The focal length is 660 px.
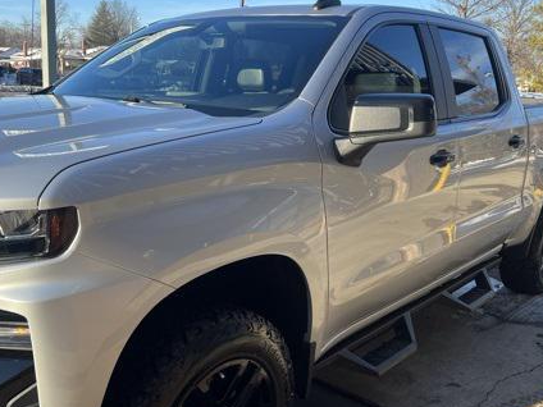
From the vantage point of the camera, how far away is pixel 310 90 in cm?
260

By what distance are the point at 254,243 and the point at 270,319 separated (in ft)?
1.68

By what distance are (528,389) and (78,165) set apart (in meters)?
2.97

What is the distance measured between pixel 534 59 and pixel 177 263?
24.4 m

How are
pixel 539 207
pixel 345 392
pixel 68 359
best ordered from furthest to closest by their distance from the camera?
pixel 539 207, pixel 345 392, pixel 68 359

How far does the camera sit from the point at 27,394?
5.37 ft

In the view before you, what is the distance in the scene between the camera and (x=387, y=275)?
2.95 metres

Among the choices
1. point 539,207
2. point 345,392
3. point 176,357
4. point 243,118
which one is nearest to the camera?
point 176,357

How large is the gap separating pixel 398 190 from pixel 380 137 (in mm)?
423

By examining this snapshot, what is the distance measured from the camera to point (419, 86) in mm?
3350

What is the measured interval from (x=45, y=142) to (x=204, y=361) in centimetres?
81

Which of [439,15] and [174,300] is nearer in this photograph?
[174,300]

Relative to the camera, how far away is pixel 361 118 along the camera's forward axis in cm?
244

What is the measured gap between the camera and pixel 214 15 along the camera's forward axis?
3513 millimetres

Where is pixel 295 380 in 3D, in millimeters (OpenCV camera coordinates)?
(94, 712, 2649)

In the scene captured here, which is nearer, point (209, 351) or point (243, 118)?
point (209, 351)

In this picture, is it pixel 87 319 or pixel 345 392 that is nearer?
pixel 87 319

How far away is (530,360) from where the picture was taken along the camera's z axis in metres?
4.09

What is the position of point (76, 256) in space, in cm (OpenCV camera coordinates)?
(-49, 13, 165)

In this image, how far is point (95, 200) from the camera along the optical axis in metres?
1.69

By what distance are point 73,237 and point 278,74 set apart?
140 cm

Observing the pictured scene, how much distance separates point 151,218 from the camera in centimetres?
183

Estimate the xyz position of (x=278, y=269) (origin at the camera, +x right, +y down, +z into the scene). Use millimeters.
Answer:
(25, 238, 2385)
